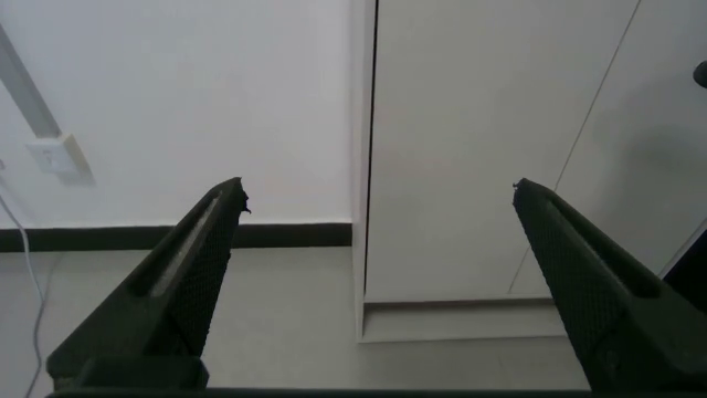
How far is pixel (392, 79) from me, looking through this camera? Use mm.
313 millimetres.
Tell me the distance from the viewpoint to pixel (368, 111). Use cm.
32.9 centimetres.
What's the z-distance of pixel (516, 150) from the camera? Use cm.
36.8 centimetres.
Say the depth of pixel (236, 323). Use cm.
60.5 centimetres.
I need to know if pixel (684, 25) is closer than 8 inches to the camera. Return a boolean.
False
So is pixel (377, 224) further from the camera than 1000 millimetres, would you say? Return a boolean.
False
